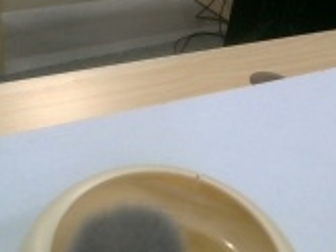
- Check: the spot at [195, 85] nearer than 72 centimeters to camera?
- yes
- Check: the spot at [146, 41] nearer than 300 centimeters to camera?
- yes
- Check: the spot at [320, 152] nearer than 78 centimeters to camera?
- yes
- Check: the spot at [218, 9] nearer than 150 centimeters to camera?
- no
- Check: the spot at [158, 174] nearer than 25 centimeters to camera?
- yes
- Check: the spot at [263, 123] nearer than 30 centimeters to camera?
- no
